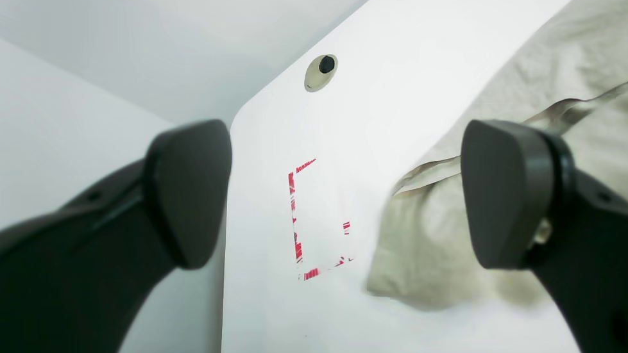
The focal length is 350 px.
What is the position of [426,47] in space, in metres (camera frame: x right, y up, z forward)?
(0.133, 0.154, 0.395)

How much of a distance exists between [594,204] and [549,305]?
210 millimetres

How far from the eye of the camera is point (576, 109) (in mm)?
250

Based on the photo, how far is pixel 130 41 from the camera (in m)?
0.666

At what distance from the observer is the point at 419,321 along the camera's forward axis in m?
0.288

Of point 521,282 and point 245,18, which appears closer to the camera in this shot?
point 521,282

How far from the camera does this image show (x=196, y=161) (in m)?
0.091

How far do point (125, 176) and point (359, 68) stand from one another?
0.435m

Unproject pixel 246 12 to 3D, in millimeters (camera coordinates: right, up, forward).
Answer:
(-116, 285, 612)

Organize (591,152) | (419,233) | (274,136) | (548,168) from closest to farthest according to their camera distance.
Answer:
(548,168)
(591,152)
(419,233)
(274,136)

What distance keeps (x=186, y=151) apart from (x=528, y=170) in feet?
0.250

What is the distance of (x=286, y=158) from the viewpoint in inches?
20.55

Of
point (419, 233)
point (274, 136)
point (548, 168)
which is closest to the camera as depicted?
point (548, 168)

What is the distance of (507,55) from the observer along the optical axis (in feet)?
1.023

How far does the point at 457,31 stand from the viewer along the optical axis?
1.211 feet

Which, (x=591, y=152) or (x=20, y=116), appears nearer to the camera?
(x=591, y=152)

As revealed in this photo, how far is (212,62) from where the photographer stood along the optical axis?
27.53 inches

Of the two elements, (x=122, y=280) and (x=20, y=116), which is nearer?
(x=122, y=280)

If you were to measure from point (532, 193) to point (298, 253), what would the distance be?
377 millimetres

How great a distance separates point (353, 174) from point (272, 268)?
16.1 cm

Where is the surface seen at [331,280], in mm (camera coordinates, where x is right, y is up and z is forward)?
(20, -111, 374)

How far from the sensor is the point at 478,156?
0.088 metres

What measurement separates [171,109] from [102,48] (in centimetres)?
17.1
